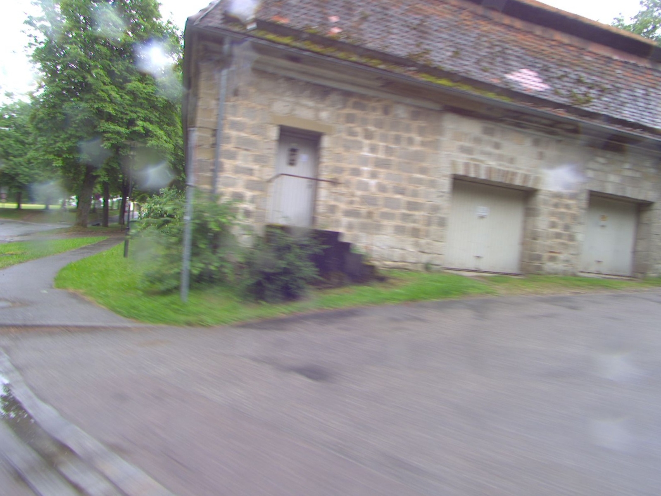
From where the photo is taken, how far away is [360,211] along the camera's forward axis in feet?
29.9

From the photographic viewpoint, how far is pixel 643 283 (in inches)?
418

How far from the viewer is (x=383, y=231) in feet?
30.7

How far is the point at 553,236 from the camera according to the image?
433 inches

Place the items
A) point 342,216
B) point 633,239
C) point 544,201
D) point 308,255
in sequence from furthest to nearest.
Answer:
1. point 633,239
2. point 544,201
3. point 342,216
4. point 308,255

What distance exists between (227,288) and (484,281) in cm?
570

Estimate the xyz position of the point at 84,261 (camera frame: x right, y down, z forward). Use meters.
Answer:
(-6.68, 0.36, 10.91)

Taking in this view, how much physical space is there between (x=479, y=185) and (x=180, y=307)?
7.99m

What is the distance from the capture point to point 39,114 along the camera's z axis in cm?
2217

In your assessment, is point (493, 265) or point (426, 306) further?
point (493, 265)

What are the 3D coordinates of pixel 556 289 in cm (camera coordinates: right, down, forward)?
(507, 90, 925)

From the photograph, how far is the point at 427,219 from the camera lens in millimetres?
9715

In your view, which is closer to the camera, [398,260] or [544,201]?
[398,260]

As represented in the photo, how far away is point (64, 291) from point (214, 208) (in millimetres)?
3265

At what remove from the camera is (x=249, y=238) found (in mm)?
8382

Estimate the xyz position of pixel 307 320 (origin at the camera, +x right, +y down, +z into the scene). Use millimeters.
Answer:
(-363, 1073, 6238)

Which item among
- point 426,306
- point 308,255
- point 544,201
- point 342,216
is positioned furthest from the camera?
point 544,201

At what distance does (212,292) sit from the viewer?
289 inches

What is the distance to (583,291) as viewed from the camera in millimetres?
9093

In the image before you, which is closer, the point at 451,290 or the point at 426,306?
the point at 426,306

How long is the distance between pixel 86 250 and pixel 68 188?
17390 millimetres

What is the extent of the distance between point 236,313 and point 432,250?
5.33 metres

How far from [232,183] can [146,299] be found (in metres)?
2.73
